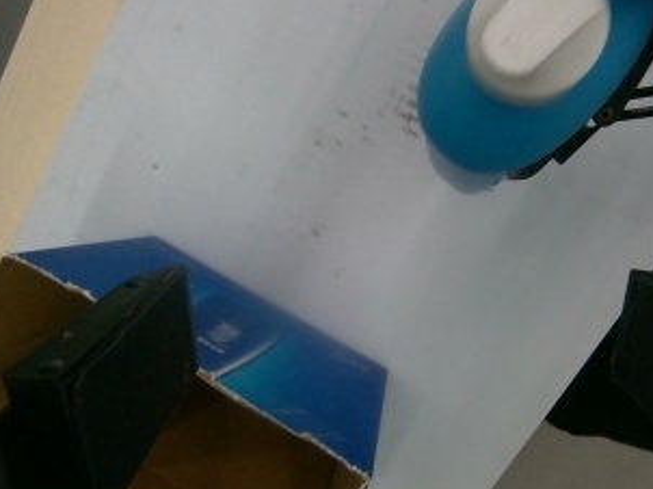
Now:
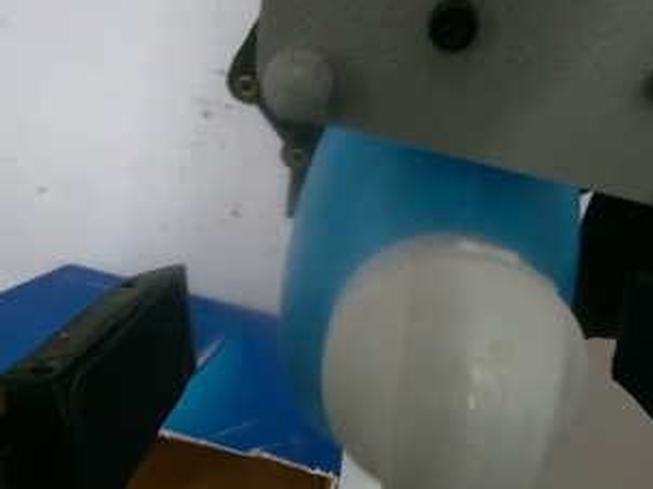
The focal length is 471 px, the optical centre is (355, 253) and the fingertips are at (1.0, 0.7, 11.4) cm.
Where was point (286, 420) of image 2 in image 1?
[332, 417]
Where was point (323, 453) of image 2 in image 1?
[360, 454]
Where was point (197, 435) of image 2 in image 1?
[260, 406]
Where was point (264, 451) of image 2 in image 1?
[313, 436]
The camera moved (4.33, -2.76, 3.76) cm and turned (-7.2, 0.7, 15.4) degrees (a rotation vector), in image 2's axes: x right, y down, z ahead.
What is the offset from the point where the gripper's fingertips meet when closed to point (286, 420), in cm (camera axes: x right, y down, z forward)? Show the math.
In image 1: (332, 417)
Lens distortion: small
With the camera's turn undone = (332, 417) rotated by (7.2, -0.7, -15.4) degrees = (362, 355)
Shift in x = 362 - 286 = 76 px
Pixels from centre = 362 - 355 = 7 px
Depth = (focal length · move right - pixels from centre · move ahead) / shift = (471 · 4.33 - 7 · 3.76) / 76 = (2039.43 - 26.32) / 76 = 2013.11 / 76 = 26.5 cm
Right of the camera = (x - centre x) · depth / focal length = (286 - 355) · 26.5 / 471 = -3.9 cm
Down from the camera = (y - centre y) · depth / focal length = (420 - 253) · 26.5 / 471 = 9.4 cm
Offset = (right, down, depth) - fingertips = (-3.9, 9.4, 26.5) - (1.0, 0.7, 11.4) = (-4.9, 8.7, 15.1) cm
Between the fingers? no
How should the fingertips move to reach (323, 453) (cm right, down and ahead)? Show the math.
In image 1: (360, 454)
Lens distortion: small
With the camera's turn undone = (360, 454) rotated by (7.2, -0.7, -15.4) degrees = (397, 381)
Shift in x = 397 - 323 = 74 px
Pixels from centre = 397 - 355 = 42 px
Depth = (focal length · move right - pixels from centre · move ahead) / shift = (471 · 4.33 - 42 · 3.76) / 74 = (2039.43 - 157.92) / 74 = 1881.51 / 74 = 25.4 cm
Right of the camera = (x - centre x) · depth / focal length = (323 - 355) · 25.4 / 471 = -1.7 cm
Down from the camera = (y - centre y) · depth / focal length = (453 - 253) · 25.4 / 471 = 10.8 cm
Offset = (right, down, depth) - fingertips = (-1.7, 10.8, 25.4) - (1.0, 0.7, 11.4) = (-2.7, 10.1, 14.0) cm
Between the fingers? no
